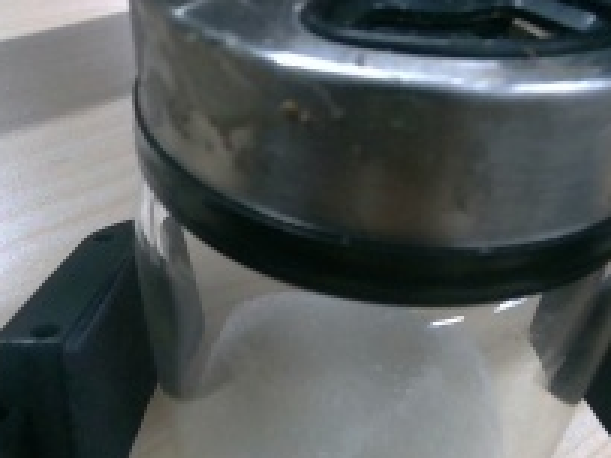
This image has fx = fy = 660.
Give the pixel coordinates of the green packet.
Not in this picture.
